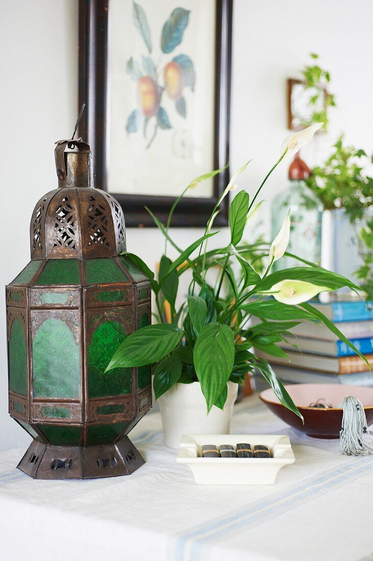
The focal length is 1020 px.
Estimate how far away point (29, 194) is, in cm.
150.2
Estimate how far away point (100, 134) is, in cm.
157.7
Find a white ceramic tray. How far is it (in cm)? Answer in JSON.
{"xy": [235, 464], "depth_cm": 126.8}
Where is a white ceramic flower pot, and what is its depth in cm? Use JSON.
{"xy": [193, 413], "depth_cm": 143.4}
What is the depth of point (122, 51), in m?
1.611
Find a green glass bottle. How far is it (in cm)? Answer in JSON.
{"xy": [298, 217], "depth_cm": 199.4}
